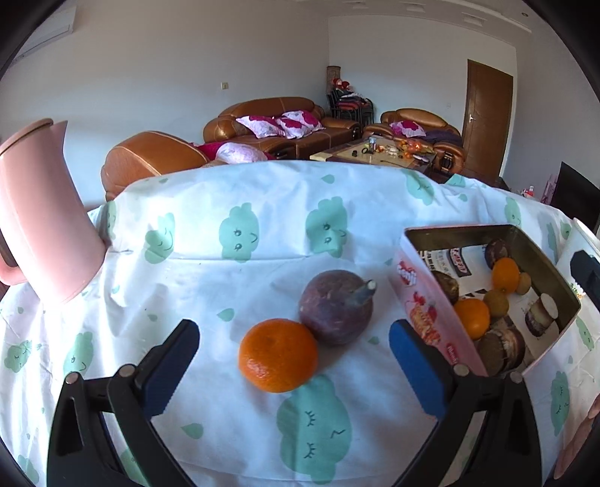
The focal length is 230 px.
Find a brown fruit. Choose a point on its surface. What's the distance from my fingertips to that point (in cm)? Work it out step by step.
Where the fingertips would meet: at (292, 316), depth ≈ 13.1 cm
Brown fruit: at (336, 301), depth ≈ 13.0 cm
Forward = object depth - fingertip depth = 13.0 - 13.1 = -0.1 cm
Right of the fingertips ≈ 2.5 cm
Down from the fingertips ≈ -0.8 cm
Total distance = sqrt(forward^2 + right^2 + down^2) = sqrt((-0.1)^2 + 2.5^2 + (-0.8)^2) = 2.6 cm
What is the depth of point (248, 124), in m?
2.03
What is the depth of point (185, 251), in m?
0.23
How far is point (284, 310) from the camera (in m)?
0.17
